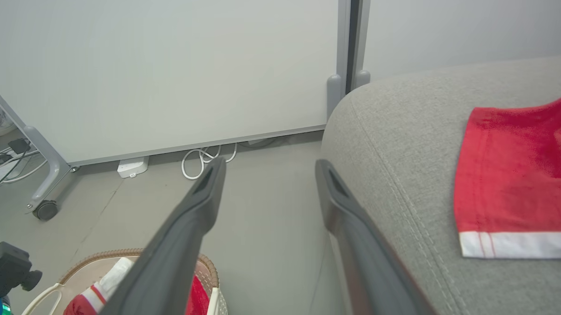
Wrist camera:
- Give the 3D distance separating point (195, 17) and point (421, 27). Measure in centimeters.
- Approx. 56 centimeters
- What distance is point (195, 17) from the camera at, in centimeters?
- Approx. 51 centimeters
- depth check: point (439, 195) vs point (309, 3), which is farther
- Point (309, 3)
- What's the straight distance from point (257, 1) over to point (507, 30), in centimeters?
- Approx. 67 centimeters
- Find the real distance, not the image one, between point (309, 3) and point (263, 72). Measure in centimeters.
- Approx. 20 centimeters
- Does point (257, 1) fall at a range of less than 28 centimeters from the camera? Reply YES or NO.
- NO
- What's the range from the camera to point (507, 30), in centimeters?
- Approx. 59 centimeters
- Work out how far point (263, 72) is from the camera's viewpoint. Measure in centimeters.
- Approx. 62 centimeters
